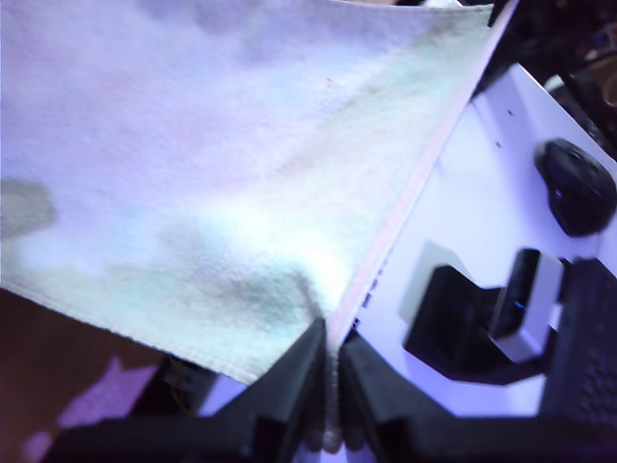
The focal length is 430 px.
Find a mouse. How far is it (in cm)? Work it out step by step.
Position in the image: (577, 184)
Endpoints: (564, 140), (594, 232)
Span in pixels = √((594 - 564)² + (232 - 140)²) = 97 px
Actual span ≈ 11.4 cm
Depth = focal length · actual span / span in pixels = 430 · 11.4 / 97 = 50.5 cm
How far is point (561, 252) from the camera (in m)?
0.496
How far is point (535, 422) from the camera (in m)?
0.056
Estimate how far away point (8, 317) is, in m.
0.233
